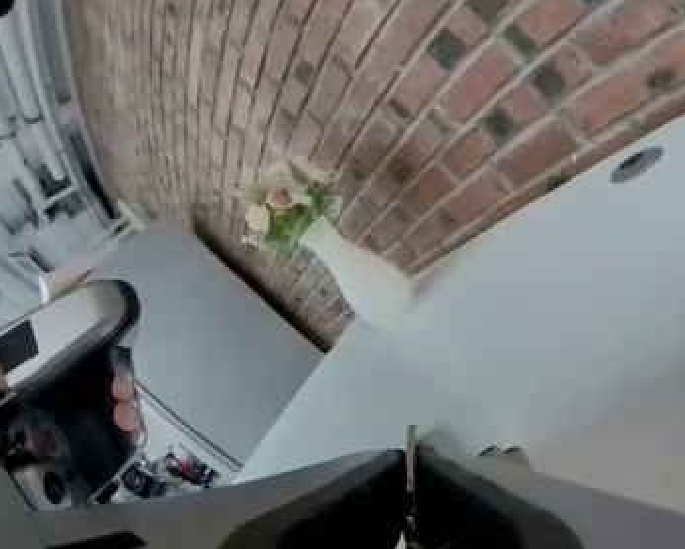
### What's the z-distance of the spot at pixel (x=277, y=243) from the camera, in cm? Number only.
46.8

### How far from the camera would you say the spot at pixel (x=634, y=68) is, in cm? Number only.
19.5

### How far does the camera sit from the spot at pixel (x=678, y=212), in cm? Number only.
12.7

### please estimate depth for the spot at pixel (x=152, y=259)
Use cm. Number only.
106.6

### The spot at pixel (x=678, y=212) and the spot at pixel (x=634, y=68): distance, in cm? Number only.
21.6

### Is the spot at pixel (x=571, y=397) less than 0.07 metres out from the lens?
no

